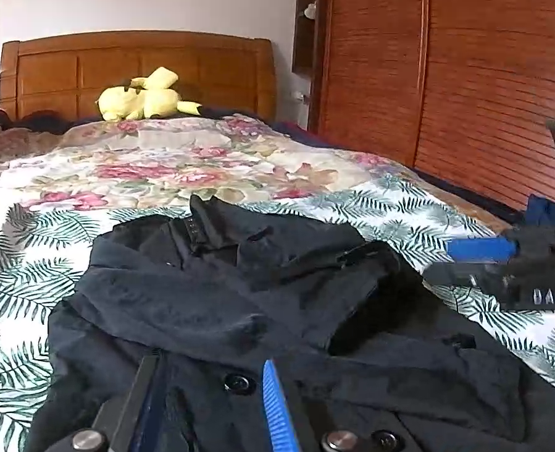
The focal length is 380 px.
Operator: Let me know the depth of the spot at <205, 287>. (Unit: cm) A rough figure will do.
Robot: 44 centimetres.
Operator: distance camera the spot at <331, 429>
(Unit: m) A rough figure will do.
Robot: 0.07 metres.
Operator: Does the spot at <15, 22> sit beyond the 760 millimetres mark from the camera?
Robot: Yes.
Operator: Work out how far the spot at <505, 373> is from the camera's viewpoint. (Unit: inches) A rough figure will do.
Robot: 12 inches.
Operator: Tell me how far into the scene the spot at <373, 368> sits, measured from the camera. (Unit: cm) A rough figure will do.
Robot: 32 centimetres.
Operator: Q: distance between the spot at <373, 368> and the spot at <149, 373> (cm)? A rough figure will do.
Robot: 27 centimetres.
